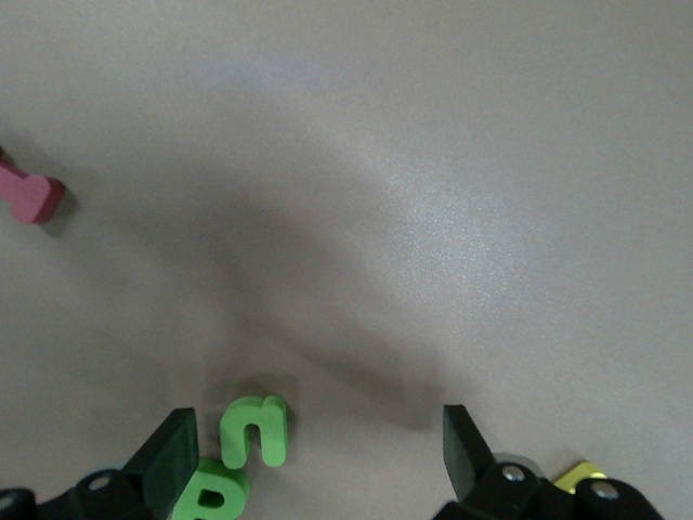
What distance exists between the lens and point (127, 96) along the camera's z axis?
14.3cm

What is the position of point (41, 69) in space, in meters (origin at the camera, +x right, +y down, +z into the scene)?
(-0.104, -0.065, 0.141)

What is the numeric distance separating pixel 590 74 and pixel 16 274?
21.7 centimetres

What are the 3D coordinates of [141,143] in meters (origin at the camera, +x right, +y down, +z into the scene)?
(-0.072, -0.041, 0.145)

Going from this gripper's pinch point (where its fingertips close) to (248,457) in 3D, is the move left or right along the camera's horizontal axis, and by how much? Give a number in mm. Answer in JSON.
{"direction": "left", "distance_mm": 27}

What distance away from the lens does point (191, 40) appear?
5.58 inches

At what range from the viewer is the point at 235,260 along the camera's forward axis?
0.493 feet

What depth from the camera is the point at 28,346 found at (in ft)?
0.492

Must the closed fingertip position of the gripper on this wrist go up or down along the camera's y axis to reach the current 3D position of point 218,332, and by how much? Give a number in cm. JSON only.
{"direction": "up", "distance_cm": 3.4}

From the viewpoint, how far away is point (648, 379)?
6.35 inches

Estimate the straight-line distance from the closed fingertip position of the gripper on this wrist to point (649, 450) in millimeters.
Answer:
131

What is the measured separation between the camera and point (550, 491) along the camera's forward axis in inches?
4.06

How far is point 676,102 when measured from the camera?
15.1 centimetres

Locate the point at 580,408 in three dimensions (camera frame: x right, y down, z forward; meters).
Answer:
(0.090, 0.057, 0.161)

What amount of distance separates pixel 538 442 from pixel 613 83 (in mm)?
137

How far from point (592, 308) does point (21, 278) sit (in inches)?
8.25

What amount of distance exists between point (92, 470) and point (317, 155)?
14.4 centimetres

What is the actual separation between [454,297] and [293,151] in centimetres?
7.8

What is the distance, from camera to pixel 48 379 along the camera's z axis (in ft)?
0.498

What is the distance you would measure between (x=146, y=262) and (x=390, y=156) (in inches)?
3.73

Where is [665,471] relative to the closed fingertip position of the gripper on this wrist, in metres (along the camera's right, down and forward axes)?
(0.137, 0.024, 0.002)

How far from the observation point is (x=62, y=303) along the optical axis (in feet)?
0.489
